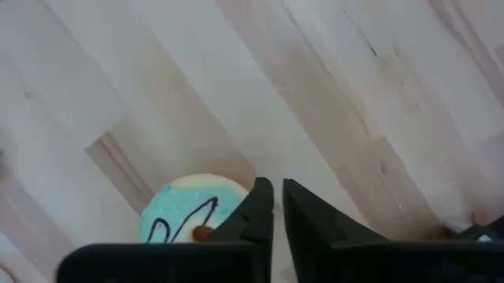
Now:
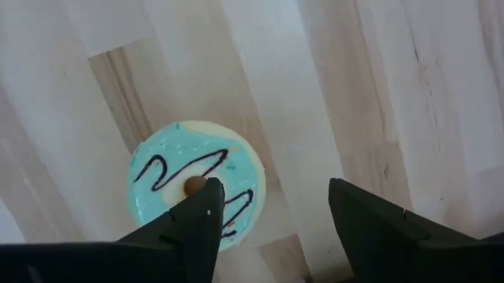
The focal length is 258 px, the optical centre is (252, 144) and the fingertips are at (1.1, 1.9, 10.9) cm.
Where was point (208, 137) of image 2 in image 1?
[197, 191]
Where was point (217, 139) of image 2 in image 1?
[205, 190]
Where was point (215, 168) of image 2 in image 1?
[211, 216]
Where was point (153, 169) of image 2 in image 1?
[158, 231]
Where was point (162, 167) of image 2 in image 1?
[165, 228]
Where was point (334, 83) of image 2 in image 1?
[302, 103]
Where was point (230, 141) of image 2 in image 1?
[217, 188]
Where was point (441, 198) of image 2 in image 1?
[450, 181]
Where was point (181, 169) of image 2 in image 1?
[182, 224]
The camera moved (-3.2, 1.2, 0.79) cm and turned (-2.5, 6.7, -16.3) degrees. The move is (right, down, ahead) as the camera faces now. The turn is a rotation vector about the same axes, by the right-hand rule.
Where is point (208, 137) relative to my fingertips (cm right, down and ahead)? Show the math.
Same point in image 1: (197, 191)
Lens distortion: small
Without the rotation = (197, 191) rotated by (2.5, -6.7, 16.3) degrees = (155, 159)
Parallax in x = 155 - 208 = -53 px
Pixels from centre = 155 - 252 = -97 px
Depth = (focal length * move right - pixels from centre * move ahead) / parallax = (258 * (-3.2) - (-97) * 0.79) / (-53) = (-825.6 - (-76.63)) / (-53) = -748.97 / (-53) = 14.1 cm
Right of the camera = (x - centre x) * depth / focal length = (208 - 252) * 14.1 / 258 = -2.4 cm
Down from the camera = (y - centre y) * depth / focal length = (137 - 144) * 14.1 / 258 = -0.4 cm
Offset = (right, down, depth) - fingertips = (-2.4, -0.4, 14.1) - (1.1, 1.9, 10.9) = (-3.5, -2.3, 3.2) cm
Between the fingers? no
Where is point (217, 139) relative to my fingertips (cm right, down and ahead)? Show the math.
Same point in image 1: (205, 190)
Lens distortion: small
Without the rotation = (205, 190) rotated by (2.5, -6.7, 16.3) degrees = (164, 160)
Parallax in x = 164 - 217 = -53 px
Pixels from centre = 164 - 252 = -88 px
Depth = (focal length * move right - pixels from centre * move ahead) / parallax = (258 * (-3.2) - (-88) * 0.79) / (-53) = (-825.6 - (-69.52)) / (-53) = -756.08 / (-53) = 14.3 cm
Right of the camera = (x - centre x) * depth / focal length = (217 - 252) * 14.3 / 258 = -1.9 cm
Down from the camera = (y - centre y) * depth / focal length = (139 - 144) * 14.3 / 258 = -0.3 cm
Offset = (right, down, depth) - fingertips = (-1.9, -0.3, 14.3) - (1.1, 1.9, 10.9) = (-3.0, -2.2, 3.4) cm
Between the fingers? no
